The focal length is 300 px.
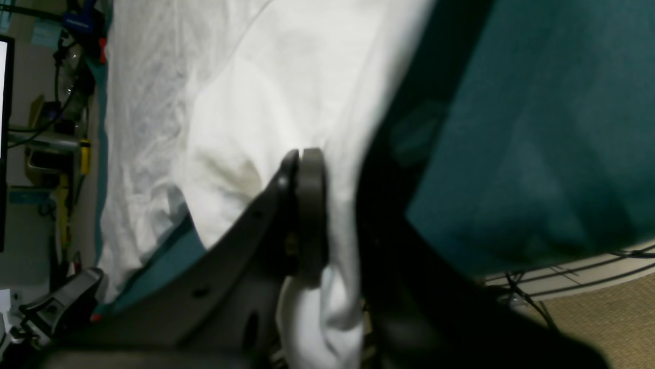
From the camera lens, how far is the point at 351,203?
0.296 feet

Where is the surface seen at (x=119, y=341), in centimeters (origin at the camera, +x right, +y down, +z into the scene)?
(-3.2, 2.4, 4.5)

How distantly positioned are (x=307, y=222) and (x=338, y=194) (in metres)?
0.01

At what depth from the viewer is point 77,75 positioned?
70.6 centimetres

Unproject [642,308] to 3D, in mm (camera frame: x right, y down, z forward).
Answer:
(589, 232, 547)

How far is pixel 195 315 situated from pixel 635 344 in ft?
2.72

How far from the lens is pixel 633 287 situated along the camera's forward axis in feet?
1.84

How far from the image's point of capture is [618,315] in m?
0.57

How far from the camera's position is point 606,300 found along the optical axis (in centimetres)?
58.3

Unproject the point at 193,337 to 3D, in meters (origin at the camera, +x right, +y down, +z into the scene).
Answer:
(-0.022, 0.025, 0.047)

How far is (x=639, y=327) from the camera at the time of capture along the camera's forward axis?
548mm

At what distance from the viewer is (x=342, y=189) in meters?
0.09

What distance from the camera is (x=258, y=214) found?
0.08 m

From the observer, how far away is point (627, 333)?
1.832 feet
